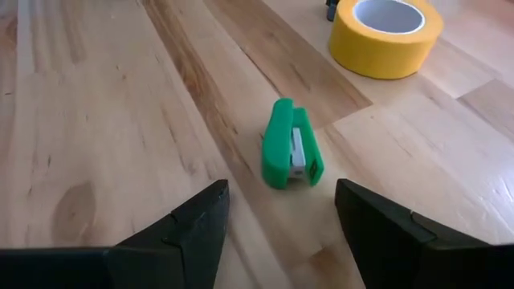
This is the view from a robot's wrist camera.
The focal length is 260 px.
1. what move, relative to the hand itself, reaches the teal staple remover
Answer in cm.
0.1 cm to the right; 1.4 cm up; 0.2 cm forward
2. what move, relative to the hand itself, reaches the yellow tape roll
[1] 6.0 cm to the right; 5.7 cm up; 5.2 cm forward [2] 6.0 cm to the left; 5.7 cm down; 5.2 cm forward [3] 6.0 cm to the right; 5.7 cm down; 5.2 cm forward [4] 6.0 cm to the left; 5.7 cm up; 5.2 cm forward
1
